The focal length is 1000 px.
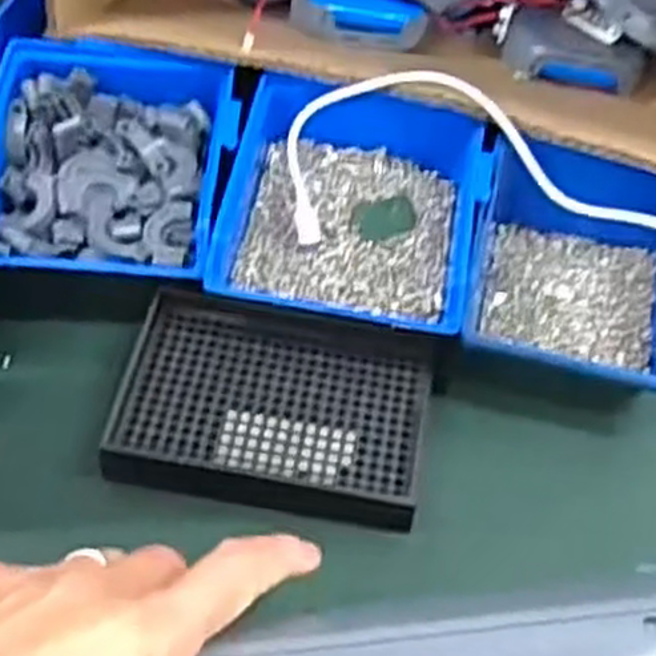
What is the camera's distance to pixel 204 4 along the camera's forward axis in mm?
573

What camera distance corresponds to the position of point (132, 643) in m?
0.29

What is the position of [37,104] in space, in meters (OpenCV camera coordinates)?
(-0.144, -0.112, 0.496)

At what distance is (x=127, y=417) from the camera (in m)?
0.44

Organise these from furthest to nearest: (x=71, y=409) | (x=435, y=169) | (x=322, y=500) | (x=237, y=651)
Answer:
1. (x=435, y=169)
2. (x=71, y=409)
3. (x=322, y=500)
4. (x=237, y=651)

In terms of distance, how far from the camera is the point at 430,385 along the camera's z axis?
18.15 inches

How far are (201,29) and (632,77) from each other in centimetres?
24.6

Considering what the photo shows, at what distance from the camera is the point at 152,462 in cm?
43.4

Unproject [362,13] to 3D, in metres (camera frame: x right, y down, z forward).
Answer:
(0.019, -0.173, 0.543)

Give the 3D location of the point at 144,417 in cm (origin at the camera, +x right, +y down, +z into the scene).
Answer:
(-8.0, 3.8, 44.1)

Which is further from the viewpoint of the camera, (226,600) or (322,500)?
(322,500)

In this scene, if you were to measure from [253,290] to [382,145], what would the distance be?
11.7cm

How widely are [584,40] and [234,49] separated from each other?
0.683 feet

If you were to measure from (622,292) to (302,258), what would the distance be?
16.4 centimetres

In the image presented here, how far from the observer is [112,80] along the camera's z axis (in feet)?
1.71

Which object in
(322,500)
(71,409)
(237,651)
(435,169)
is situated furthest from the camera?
(435,169)

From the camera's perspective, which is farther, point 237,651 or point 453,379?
point 453,379

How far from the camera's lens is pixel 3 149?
493mm

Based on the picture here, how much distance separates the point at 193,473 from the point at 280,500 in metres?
0.04

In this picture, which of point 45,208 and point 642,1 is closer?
point 45,208

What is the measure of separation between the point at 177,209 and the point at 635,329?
23.3 centimetres

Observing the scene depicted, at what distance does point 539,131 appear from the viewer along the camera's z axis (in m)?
0.48

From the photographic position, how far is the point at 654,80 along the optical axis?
58.9 cm
